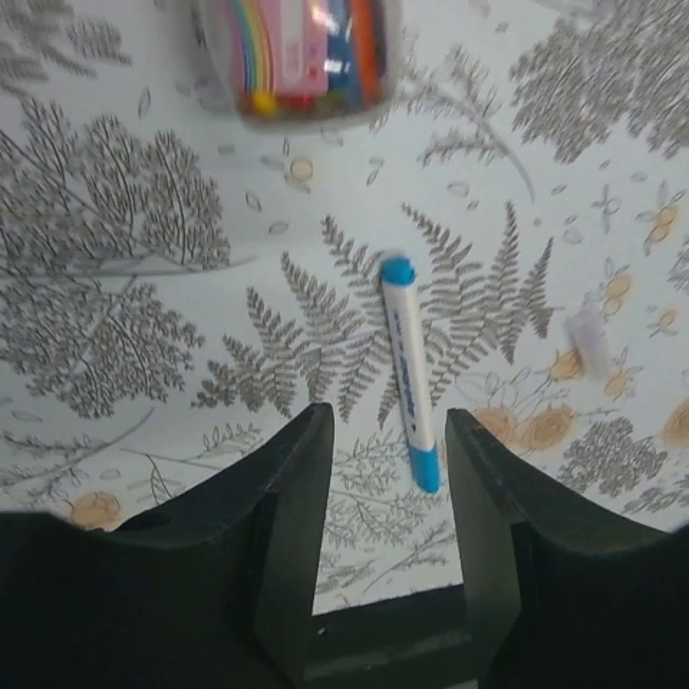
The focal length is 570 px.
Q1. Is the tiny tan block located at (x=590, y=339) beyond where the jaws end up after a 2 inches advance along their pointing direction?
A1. yes

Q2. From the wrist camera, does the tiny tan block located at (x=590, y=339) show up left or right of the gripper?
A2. right

